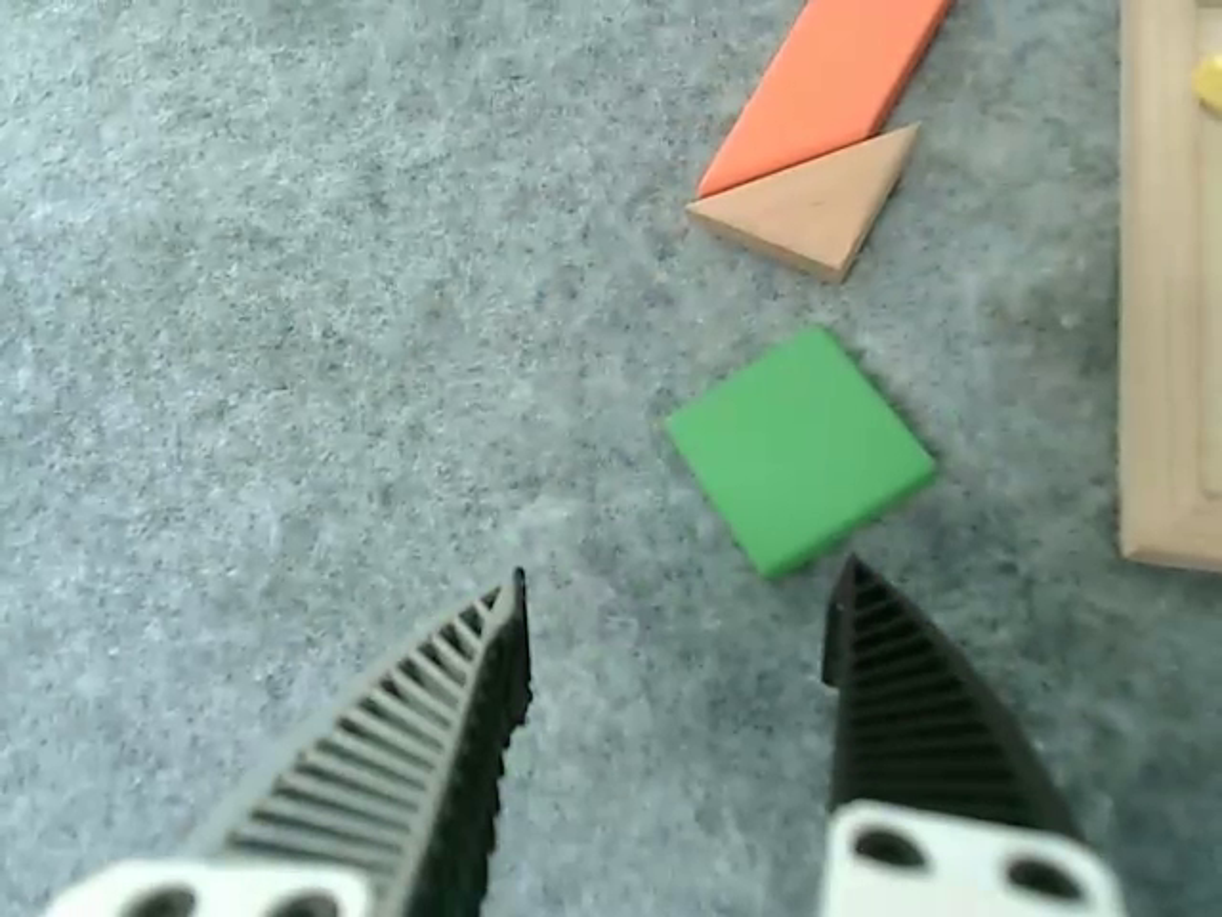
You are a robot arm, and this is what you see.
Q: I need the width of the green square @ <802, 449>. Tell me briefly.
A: In reality, the green square @ <802, 449> is 35 mm wide.
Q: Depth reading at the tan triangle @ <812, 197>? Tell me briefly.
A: In this image, the depth of the tan triangle @ <812, 197> is roughly 161 mm.
